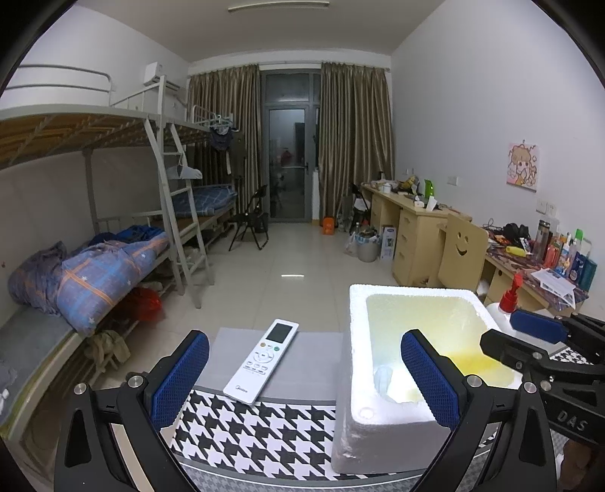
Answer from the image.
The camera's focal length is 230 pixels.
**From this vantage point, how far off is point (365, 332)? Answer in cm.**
19.9 centimeters

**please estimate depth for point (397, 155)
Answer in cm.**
312.5 centimeters

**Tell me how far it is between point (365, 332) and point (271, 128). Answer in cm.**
385.3 centimeters

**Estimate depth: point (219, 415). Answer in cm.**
25.8 centimeters

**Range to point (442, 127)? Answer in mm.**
1801 millimeters

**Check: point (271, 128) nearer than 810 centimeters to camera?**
yes

